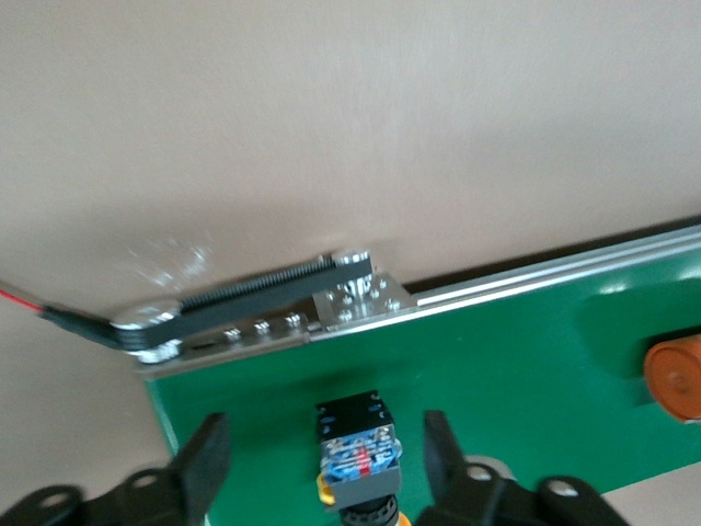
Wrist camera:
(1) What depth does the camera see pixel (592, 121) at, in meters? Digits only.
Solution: 0.274
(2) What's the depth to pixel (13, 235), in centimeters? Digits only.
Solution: 22.4
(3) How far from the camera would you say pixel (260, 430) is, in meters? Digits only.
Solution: 0.207
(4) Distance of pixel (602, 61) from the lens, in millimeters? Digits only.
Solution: 265
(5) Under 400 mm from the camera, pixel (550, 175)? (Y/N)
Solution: Y
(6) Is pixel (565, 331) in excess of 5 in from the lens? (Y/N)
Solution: Y
